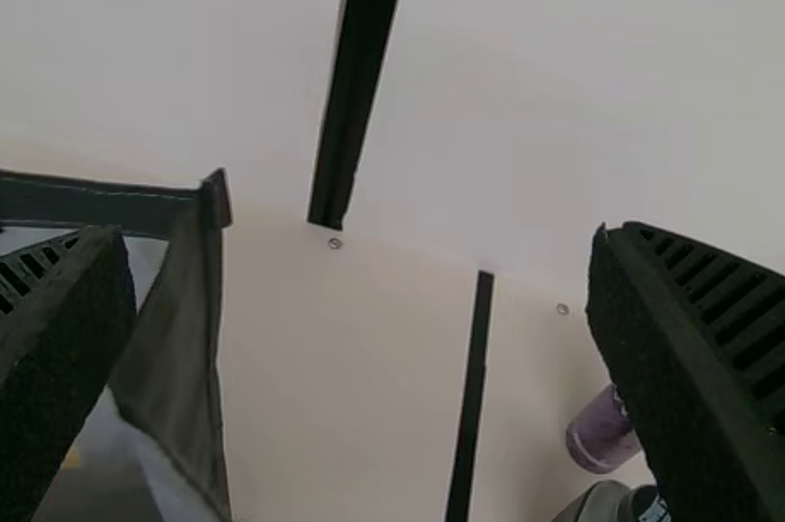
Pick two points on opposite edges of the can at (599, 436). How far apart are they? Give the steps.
Actual span: about 6.3 cm
Edges: (585, 406), (616, 469)
Span in the image = sqrt((616 - 585)^2 + (469 - 406)^2) = 70 px
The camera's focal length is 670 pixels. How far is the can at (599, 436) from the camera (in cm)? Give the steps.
Distance from the camera = focal length * actual span / span in the image = 670 * 6.3 / 70 = 60.3 cm
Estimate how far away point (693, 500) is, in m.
0.076
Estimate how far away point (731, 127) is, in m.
0.548
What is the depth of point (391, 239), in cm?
72.3
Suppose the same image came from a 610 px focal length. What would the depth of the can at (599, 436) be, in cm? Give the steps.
Distance from the camera = focal length * actual span / span in the image = 610 * 6.3 / 70 = 54.9 cm
